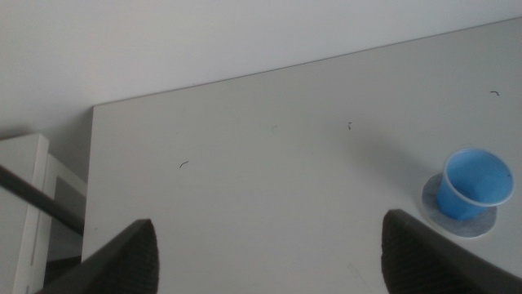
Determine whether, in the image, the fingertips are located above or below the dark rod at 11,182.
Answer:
below
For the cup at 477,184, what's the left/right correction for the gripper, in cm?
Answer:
right by 25.2 centimeters
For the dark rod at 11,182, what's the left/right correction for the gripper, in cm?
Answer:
left by 29.3 centimeters
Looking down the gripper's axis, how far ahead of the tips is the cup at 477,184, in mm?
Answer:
~292 millimeters
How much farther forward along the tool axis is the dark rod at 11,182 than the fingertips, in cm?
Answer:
~28.8 centimeters
